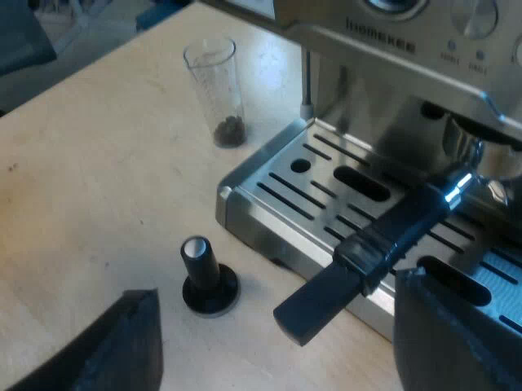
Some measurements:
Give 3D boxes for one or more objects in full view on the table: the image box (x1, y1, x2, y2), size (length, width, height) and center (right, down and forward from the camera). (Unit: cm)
- black coffee tamper: [180, 236, 240, 318]; [4.7, 3.9, 7.2]; [-4.4, 6.9, 41.4] cm

